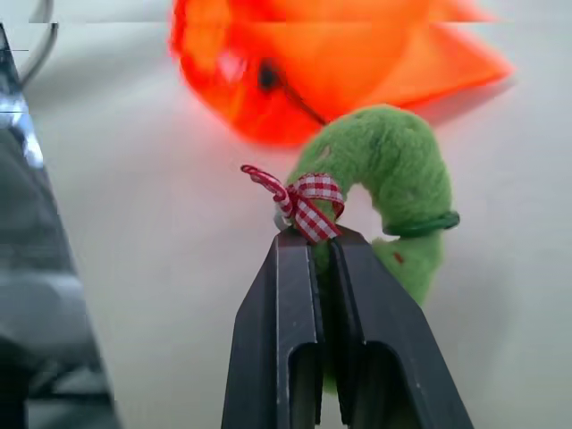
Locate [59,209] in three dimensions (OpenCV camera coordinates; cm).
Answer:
(-13.6, -0.4, 21.4)

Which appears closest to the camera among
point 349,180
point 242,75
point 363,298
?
point 363,298

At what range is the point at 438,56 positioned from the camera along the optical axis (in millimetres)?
229

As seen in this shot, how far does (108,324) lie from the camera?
159 millimetres

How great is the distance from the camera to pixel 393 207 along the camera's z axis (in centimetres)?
10.4

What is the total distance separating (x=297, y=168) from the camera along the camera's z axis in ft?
0.334

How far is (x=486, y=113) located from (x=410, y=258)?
155 millimetres

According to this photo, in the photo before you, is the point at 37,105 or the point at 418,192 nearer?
the point at 418,192

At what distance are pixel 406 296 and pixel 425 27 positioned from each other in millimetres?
244

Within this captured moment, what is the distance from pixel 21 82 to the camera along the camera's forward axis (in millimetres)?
299

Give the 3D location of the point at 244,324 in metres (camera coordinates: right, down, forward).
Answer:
(-0.007, 0.020, 0.063)

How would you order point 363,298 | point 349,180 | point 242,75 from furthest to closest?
1. point 242,75
2. point 349,180
3. point 363,298

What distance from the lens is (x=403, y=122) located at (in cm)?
9.9

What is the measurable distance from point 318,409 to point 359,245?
0.034 meters

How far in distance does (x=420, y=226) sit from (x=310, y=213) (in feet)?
0.119

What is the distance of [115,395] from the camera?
13.6 cm

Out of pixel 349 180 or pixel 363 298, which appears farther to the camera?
pixel 349 180

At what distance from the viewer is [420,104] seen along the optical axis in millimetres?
216

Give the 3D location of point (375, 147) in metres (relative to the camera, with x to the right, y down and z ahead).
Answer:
(0.026, -0.019, 0.099)

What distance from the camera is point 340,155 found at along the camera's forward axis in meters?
0.097

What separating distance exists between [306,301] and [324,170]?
1.66 inches

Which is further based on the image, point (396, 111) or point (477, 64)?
point (477, 64)
